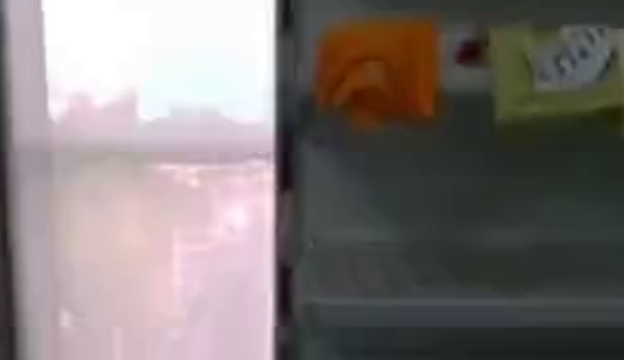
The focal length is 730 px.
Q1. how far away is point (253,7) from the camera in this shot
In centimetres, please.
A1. Its depth is about 169.1 cm.

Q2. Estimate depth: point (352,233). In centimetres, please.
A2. Around 154.0 cm.

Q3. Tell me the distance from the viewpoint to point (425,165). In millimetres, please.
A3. 1530 mm, roughly.

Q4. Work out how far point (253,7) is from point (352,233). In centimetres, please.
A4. Close to 57.1 cm.

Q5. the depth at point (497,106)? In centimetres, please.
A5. About 112.3 cm.

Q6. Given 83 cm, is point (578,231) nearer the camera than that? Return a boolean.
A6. false

